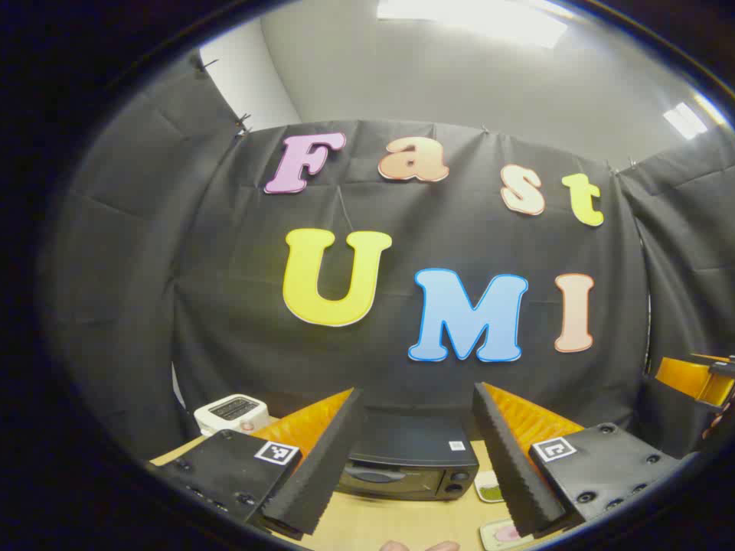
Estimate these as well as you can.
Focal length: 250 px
Question: Which one is more distant from the lens: the black electric oven at (x=409, y=465) or the white appliance at (x=233, y=414)? Tell me briefly.
Answer: The white appliance, by depth.

Question: How much distance lies between the white appliance at (x=233, y=414) and the black electric oven at (x=409, y=465), point to point? Give it in cm. Tell me briefly.
Answer: I'd say 47.0cm.

Question: Which is closer: point (x=478, y=141), point (x=551, y=121)? Tell me briefly.
Answer: Point (x=478, y=141) is the nearer one.

Question: How far back from the lens is point (x=358, y=363)? Give it in cm. Tell me briefly.
Answer: I'd estimate 69.6cm.

Question: Compare point (x=394, y=240) with point (x=374, y=115): which one is closer to the camera? Tell me briefly.
Answer: Point (x=394, y=240) is closest.

Question: please estimate depth for point (x=445, y=164)
Give it in cm. Tell me briefly.
Answer: Looks like 81.1cm.

Question: How far from the camera would you say point (x=521, y=280) is? Give it in cm. Tell me briefly.
Answer: 67.6cm or so.

